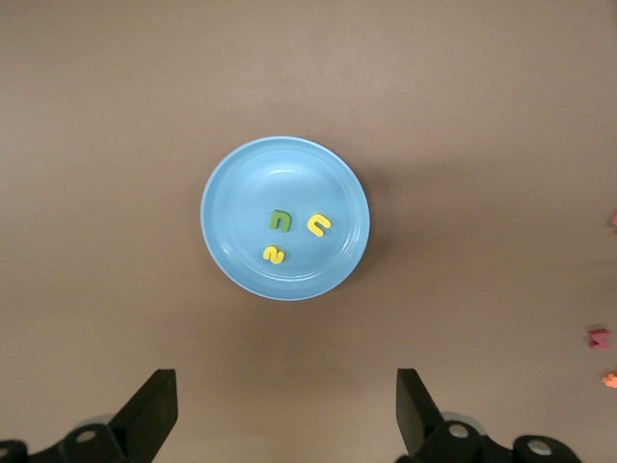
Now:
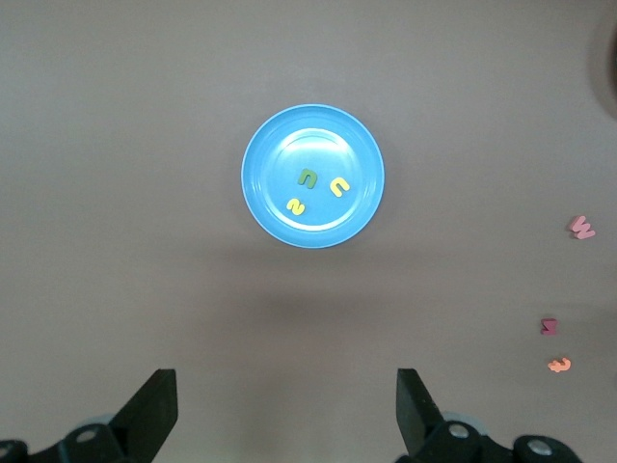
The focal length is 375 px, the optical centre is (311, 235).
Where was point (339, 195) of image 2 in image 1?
[321, 234]
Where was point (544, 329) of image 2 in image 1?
[593, 343]
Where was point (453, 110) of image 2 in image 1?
[442, 107]
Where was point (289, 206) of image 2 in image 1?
[266, 256]
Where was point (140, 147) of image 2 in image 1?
[90, 217]
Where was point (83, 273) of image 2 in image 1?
[68, 355]
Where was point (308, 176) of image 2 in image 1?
[279, 219]
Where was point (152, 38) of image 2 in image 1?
[70, 92]
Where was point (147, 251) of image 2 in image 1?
[127, 324]
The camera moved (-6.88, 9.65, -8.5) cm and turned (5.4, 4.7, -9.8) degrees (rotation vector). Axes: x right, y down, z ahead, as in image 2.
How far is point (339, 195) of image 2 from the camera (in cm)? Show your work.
In image 1: (321, 234)
Lens distortion: small
Without the rotation = (321, 234) rotated by (-5.4, -4.7, 9.8) degrees = (287, 268)
Parallax in y = 268 − 195 = 73 px
Pixels from centre = 268 − 235 = 33 px
Depth = (focal length × move down − pixels from centre × move ahead) / parallax = (375 × 9.65 − 33 × (-8.5)) / 73 = (3618.75 − (-280.5)) / 73 = 3899.25 / 73 = 53.4 cm
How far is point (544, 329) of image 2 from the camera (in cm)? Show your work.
In image 1: (593, 343)
Lens distortion: small
Without the rotation = (593, 343) rotated by (-5.4, -4.7, 9.8) degrees = (532, 419)
Parallax in y = 419 − 329 = 90 px
Pixels from centre = 419 − 235 = 184 px
Depth = (focal length × move down − pixels from centre × move ahead) / parallax = (375 × 9.65 − 184 × (-8.5)) / 90 = (3618.75 − (-1564)) / 90 = 5182.75 / 90 = 57.6 cm
